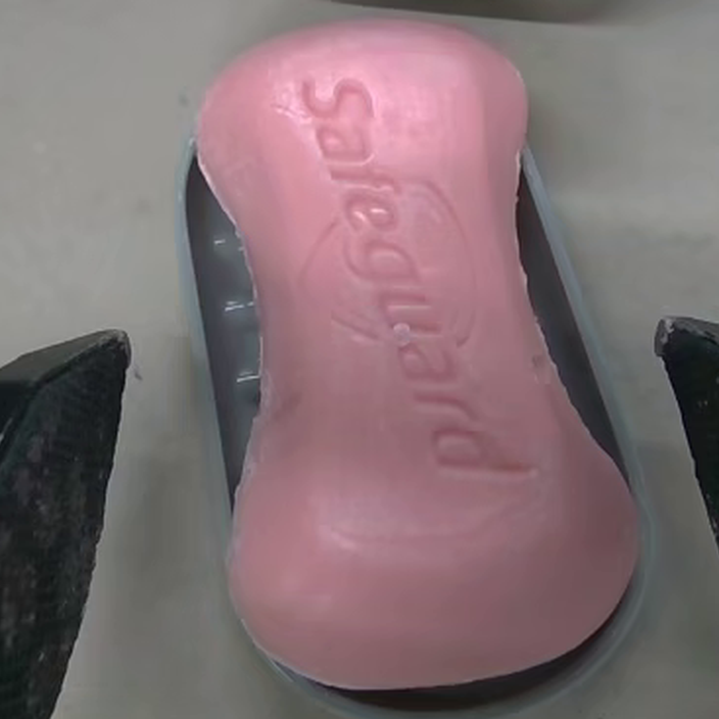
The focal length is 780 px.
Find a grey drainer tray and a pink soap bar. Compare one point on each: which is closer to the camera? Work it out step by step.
Grey drainer tray: at (208, 296), depth ~ 11.9 cm
Pink soap bar: at (400, 373), depth ~ 8.7 cm
Depths: 8.7 < 11.9
Closer: pink soap bar
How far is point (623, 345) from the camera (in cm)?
11.5
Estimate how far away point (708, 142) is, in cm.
13.1
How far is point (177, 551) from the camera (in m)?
0.103
